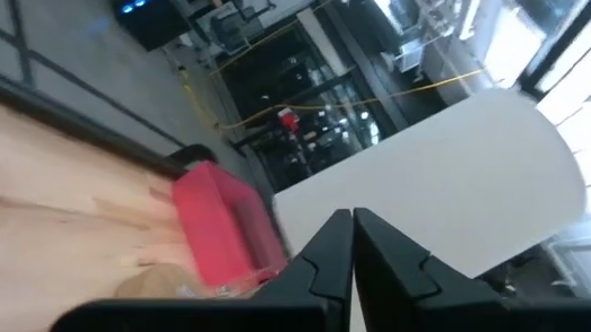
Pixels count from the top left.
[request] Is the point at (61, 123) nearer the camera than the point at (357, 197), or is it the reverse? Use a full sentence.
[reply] Between the point at (61, 123) and the point at (357, 197), the lens is nearest to the point at (357, 197).
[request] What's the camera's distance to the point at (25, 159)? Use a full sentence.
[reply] The point at (25, 159) appears at a camera distance of 0.34 metres.
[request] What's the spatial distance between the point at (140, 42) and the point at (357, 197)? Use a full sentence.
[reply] The 3D distance between the point at (140, 42) and the point at (357, 197) comes to 3.88 metres.
